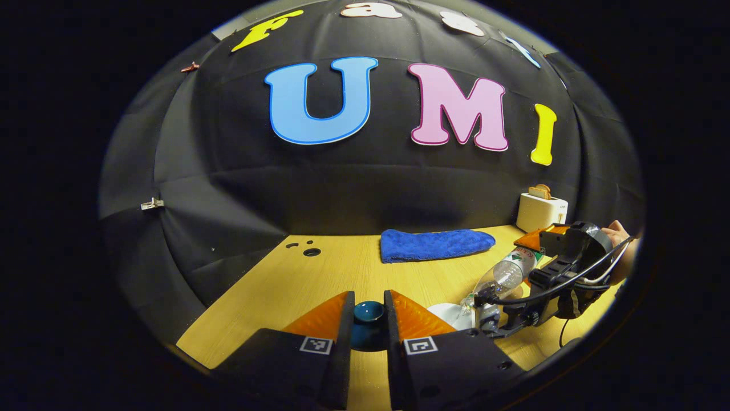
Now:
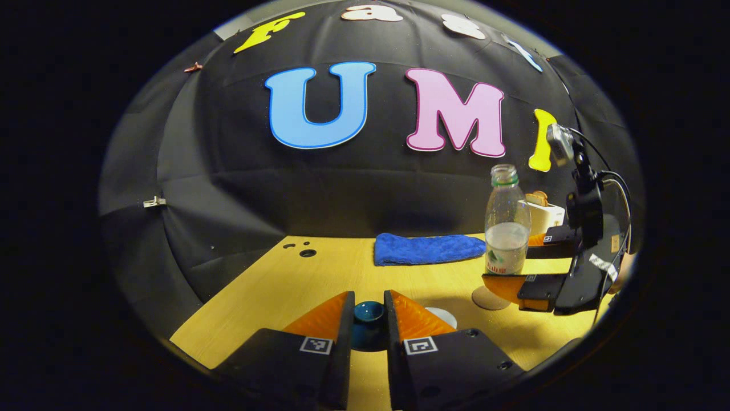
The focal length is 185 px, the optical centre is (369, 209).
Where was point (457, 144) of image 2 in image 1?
[461, 138]
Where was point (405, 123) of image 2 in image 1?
[409, 117]
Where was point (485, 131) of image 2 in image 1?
[488, 125]
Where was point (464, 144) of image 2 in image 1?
[468, 138]
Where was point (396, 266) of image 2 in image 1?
[403, 263]
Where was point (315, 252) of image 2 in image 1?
[319, 251]
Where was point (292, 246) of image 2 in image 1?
[295, 246]
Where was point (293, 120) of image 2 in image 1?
[294, 115]
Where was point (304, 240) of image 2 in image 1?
[307, 238]
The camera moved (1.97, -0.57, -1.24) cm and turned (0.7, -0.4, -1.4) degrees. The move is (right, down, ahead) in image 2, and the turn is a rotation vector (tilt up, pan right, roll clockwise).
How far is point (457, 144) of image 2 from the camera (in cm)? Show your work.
Match in image 1: (461, 138)
Lens distortion: too large to triangulate
Estimated depth ≈ 48.6 cm
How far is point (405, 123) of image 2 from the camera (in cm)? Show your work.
Match in image 1: (409, 117)
Lens distortion: too large to triangulate
Estimated depth ≈ 46.6 cm
